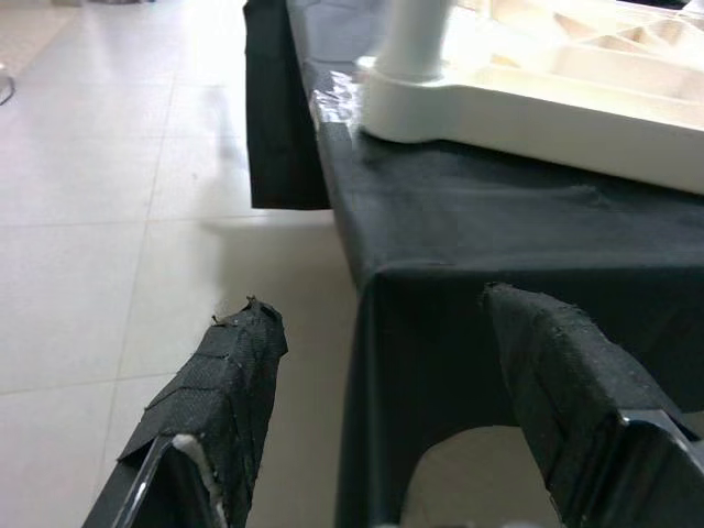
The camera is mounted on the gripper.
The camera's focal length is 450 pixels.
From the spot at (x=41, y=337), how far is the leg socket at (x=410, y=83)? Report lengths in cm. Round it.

101

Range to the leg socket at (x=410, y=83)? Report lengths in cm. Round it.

25

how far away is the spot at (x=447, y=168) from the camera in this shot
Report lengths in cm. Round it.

25

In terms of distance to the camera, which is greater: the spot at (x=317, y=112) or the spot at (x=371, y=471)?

spot at (x=317, y=112)

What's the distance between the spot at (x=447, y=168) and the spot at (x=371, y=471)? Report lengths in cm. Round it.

16

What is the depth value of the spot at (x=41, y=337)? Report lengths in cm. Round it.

93

